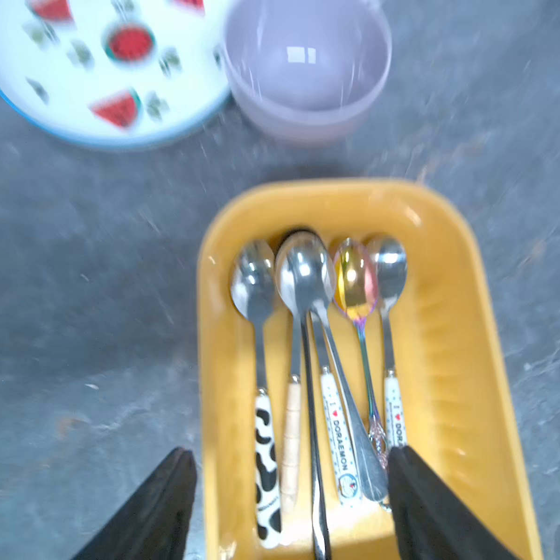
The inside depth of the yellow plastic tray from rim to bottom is 6.3 cm.
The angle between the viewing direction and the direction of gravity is 14°.
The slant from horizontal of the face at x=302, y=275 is 19°.
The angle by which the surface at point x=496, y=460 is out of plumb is 3°.
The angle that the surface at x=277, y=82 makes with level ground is 29°.
